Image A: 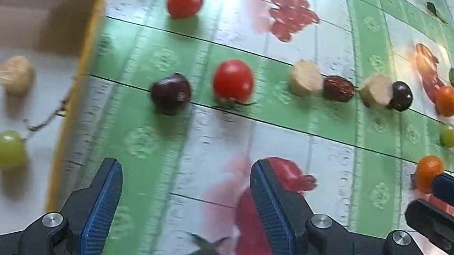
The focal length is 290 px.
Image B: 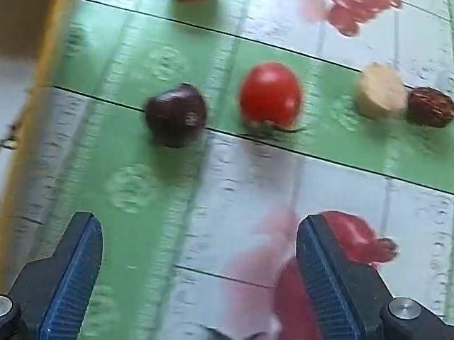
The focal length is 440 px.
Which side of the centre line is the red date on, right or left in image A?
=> right
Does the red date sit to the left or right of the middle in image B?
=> right
